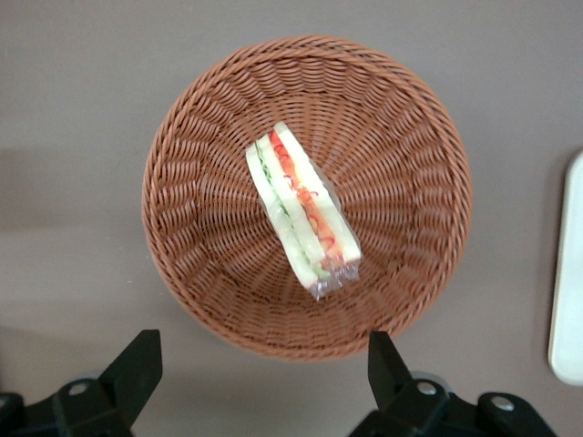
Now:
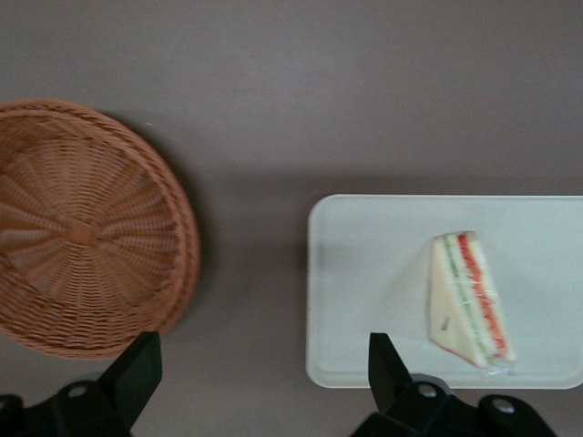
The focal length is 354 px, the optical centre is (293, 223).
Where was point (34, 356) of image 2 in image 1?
[217, 366]
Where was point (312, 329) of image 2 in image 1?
[556, 311]
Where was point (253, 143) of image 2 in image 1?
[504, 90]
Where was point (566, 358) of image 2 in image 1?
out of view
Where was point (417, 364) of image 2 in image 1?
out of view
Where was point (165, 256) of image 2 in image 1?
[397, 230]
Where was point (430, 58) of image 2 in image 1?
out of view
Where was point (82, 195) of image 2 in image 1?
hidden
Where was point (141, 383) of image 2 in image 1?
on the gripper
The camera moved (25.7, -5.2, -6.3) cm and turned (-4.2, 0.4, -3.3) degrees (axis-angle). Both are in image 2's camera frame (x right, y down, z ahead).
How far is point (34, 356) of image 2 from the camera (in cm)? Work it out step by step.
Same point in image 1: (217, 366)
Lens distortion: small
With the camera's turn undone = (217, 366) rotated by (4.2, -0.4, 3.3) degrees = (209, 332)
Parallax in x = 209 - 34 = 175 px
Pixels from centre = 209 - 293 = -84 px
Depth = (focal length * move right - pixels from centre * move ahead) / parallax = (354 * 25.7 - (-84) * (-6.3)) / 175 = (9097.8 - 529.2) / 175 = 8568.6 / 175 = 49.0 cm
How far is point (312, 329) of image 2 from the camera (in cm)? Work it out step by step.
Same point in image 1: (556, 311)
Lens distortion: small
With the camera's turn undone = (556, 311) rotated by (4.2, -0.4, 3.3) degrees = (543, 298)
Parallax in x = 543 - 312 = 231 px
Pixels from centre = 543 - 293 = 250 px
Depth = (focal length * move right - pixels from centre * move ahead) / parallax = (354 * 25.7 - 250 * (-6.3)) / 231 = (9097.8 - (-1575)) / 231 = 10672.8 / 231 = 46.2 cm
